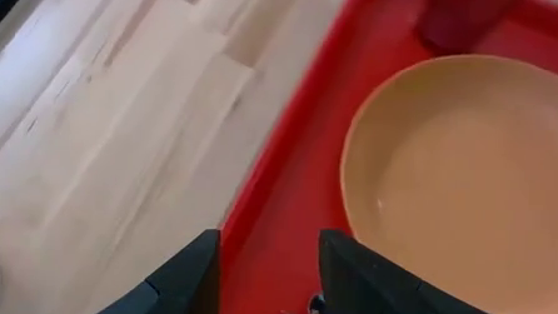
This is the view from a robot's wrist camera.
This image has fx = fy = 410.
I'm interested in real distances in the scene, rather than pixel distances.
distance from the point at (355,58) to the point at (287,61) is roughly 7.0 cm
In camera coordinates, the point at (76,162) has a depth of 36.8 cm.
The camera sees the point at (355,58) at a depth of 42.6 cm.
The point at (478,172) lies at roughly 38.4 cm from the camera.
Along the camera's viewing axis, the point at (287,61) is 42.1 cm out.
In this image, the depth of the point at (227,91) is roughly 40.5 cm.
